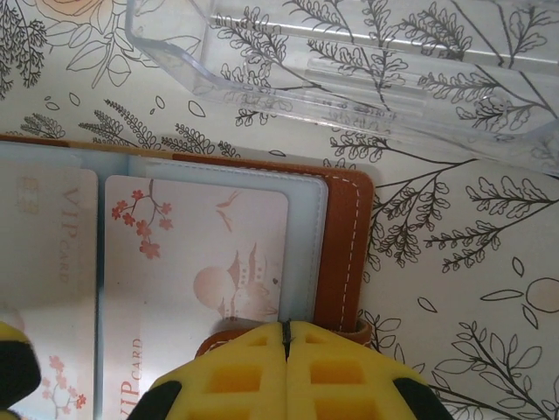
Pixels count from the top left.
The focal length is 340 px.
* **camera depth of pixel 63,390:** 11.2cm
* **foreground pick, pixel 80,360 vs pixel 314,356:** pixel 314,356
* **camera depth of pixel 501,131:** 8.2cm
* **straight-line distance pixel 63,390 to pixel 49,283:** 3.7cm
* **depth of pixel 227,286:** 9.6cm
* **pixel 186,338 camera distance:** 10.1cm
